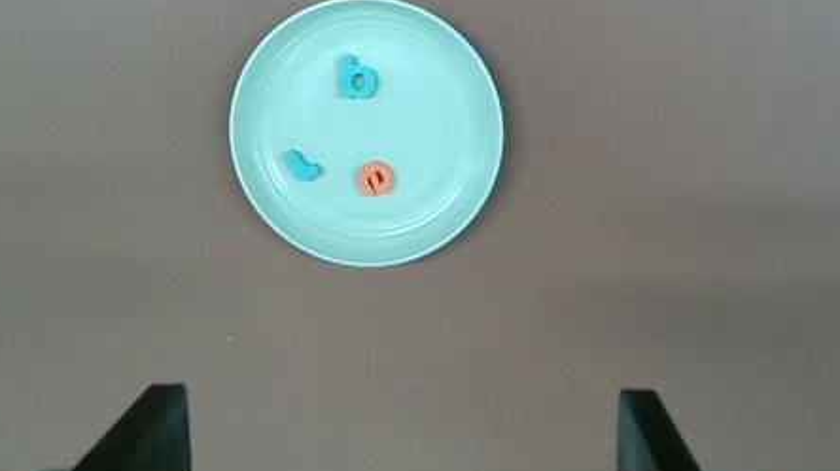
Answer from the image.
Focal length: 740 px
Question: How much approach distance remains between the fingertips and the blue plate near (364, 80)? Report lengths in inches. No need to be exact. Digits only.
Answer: 15

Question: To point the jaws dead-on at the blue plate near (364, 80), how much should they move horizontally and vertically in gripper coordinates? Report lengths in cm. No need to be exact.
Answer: left by 6 / up by 6

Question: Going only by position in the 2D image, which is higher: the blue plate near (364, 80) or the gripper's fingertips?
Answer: the blue plate near (364, 80)

